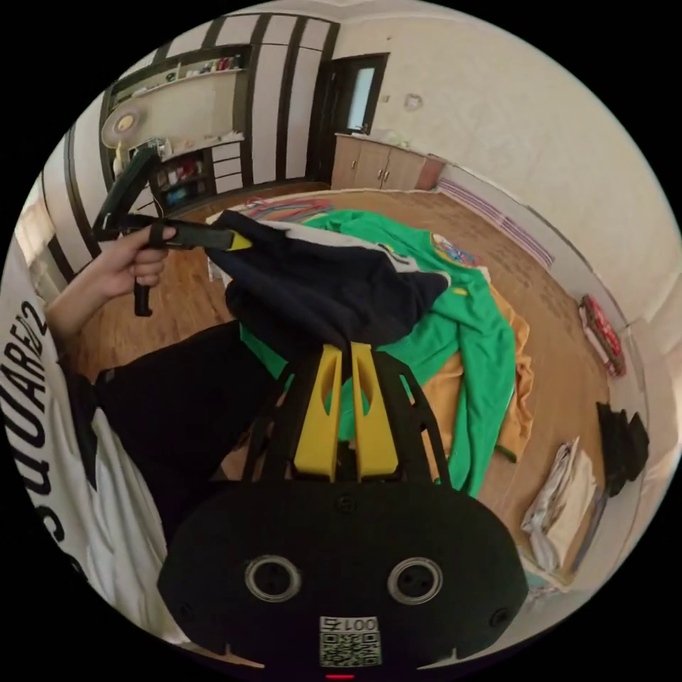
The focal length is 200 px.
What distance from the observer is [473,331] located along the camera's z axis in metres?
0.340

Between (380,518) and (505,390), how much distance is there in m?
0.397

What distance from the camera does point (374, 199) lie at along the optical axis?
0.879 metres

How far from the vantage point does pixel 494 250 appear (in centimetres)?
84.1

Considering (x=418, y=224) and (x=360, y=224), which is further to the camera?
(x=418, y=224)

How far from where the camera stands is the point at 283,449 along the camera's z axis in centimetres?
6.2

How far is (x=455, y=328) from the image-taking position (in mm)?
341

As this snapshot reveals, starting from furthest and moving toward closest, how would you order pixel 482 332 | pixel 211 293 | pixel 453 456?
1. pixel 211 293
2. pixel 482 332
3. pixel 453 456

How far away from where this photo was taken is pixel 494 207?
1.089 metres

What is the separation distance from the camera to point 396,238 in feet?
1.606

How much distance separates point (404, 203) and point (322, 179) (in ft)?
7.111

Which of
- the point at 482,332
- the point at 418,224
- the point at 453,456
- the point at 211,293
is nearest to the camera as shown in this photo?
the point at 453,456

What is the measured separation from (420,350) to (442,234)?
2.582ft

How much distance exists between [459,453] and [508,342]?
0.263 metres

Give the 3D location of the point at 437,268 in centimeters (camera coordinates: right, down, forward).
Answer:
(23.8, -20.0, 44.8)

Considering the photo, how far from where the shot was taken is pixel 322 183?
232.1 cm

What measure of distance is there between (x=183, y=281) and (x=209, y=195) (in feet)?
5.354

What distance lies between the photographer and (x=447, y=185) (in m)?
1.274

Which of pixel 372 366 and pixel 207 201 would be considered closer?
pixel 372 366

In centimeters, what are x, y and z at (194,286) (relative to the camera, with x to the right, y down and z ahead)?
(-102.7, -41.9, 110.8)

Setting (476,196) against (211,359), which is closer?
(211,359)

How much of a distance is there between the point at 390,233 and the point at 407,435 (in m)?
0.562

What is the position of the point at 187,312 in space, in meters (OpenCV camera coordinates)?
(-0.974, -0.220, 1.006)
